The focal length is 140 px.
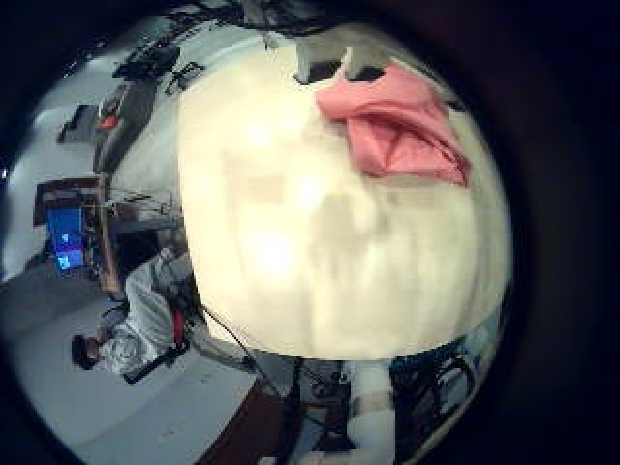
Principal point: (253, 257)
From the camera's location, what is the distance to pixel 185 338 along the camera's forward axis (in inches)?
42.17

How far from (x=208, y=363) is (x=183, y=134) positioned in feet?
7.056

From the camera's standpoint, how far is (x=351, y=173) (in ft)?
0.554

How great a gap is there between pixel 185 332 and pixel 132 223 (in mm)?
906

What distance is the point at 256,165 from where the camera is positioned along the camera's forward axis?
22.7 cm

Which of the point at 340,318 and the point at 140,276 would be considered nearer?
the point at 340,318

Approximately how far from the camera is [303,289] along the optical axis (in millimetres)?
242

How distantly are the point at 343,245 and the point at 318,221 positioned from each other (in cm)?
5.3

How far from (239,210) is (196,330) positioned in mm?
1800

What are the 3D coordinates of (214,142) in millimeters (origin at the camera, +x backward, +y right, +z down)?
(-249, -83, -245)

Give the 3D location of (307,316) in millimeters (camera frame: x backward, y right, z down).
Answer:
(-250, 100, 110)

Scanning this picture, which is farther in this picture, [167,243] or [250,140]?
[167,243]

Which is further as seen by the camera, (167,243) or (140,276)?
(167,243)

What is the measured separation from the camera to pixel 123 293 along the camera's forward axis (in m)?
1.038

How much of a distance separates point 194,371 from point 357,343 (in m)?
1.968

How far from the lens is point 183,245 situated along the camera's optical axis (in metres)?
1.387

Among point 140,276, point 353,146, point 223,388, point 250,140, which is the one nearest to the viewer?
point 353,146

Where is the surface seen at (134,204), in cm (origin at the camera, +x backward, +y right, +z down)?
(-182.5, -190.5, -86.1)

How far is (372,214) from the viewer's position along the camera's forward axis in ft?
0.557

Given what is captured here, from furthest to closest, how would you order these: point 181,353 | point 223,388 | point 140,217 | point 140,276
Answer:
1. point 140,217
2. point 223,388
3. point 181,353
4. point 140,276

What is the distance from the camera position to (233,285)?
12.04 inches

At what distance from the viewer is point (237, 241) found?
0.277 metres

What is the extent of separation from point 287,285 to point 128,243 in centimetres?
187.5
